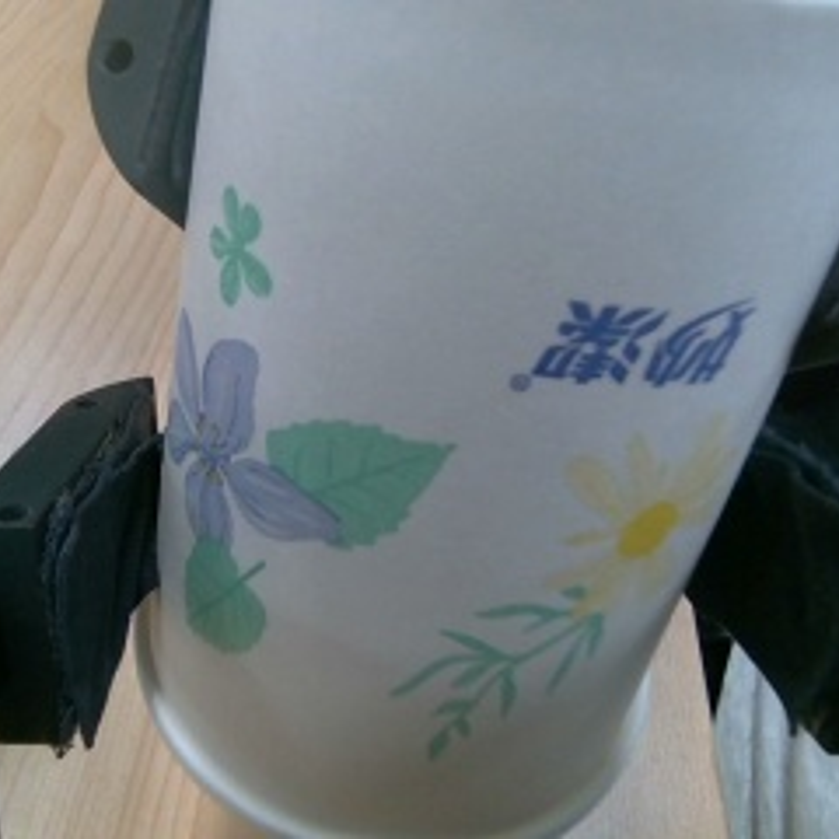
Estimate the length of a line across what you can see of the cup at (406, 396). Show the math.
Real size ≈ 5.3 cm
Edge pixels: (176, 371), (753, 434)
Size in pixels = √((753 − 176)² + (434 − 371)²) = 580 px
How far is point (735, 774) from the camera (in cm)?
21.2
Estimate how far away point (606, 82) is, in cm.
4.8
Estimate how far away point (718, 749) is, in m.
0.218
